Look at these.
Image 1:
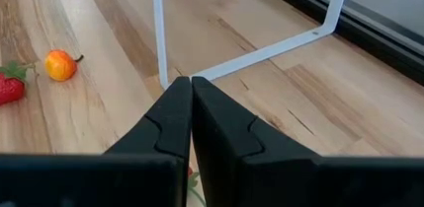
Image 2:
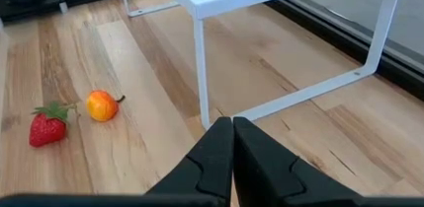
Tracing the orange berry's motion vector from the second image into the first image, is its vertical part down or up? Up
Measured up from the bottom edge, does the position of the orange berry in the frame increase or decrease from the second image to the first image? Increase
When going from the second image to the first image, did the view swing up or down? Down
